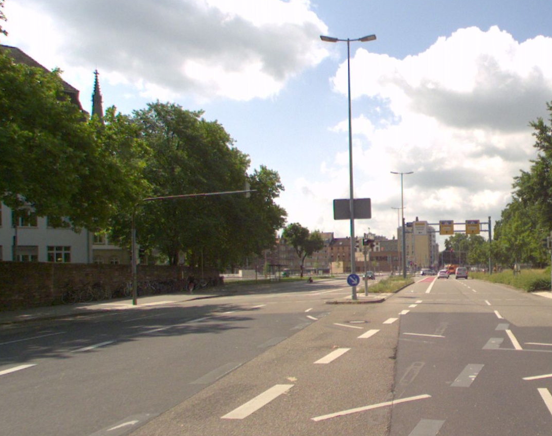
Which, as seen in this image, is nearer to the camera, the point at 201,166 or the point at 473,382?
the point at 473,382

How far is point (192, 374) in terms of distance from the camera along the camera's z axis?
7.82 m

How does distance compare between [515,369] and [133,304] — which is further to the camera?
[133,304]

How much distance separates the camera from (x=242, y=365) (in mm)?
8194

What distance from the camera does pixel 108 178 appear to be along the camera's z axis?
83.7 ft

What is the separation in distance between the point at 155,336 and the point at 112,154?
13.8m

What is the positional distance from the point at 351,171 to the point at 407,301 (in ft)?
21.4

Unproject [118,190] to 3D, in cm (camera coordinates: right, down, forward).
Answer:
(-656, -109, 2626)

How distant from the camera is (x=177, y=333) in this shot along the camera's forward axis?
14123 mm

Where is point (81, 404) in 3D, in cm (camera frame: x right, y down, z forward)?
(-215, 220, 670)

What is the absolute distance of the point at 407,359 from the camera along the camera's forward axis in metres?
7.78

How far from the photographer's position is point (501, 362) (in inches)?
273

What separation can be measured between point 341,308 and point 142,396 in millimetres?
12584

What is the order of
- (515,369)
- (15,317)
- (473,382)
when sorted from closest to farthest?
(473,382), (515,369), (15,317)

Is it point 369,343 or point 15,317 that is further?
point 15,317

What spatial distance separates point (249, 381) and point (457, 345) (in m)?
3.99

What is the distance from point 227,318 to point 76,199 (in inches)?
454

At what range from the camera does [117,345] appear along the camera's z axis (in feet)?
40.7

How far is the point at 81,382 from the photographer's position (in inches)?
325

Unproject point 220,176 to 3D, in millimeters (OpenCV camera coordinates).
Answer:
(-4284, -3645, 49413)

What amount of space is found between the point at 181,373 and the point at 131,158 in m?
19.5

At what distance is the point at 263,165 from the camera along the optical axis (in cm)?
5884

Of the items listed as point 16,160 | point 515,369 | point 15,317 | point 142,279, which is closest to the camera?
point 515,369
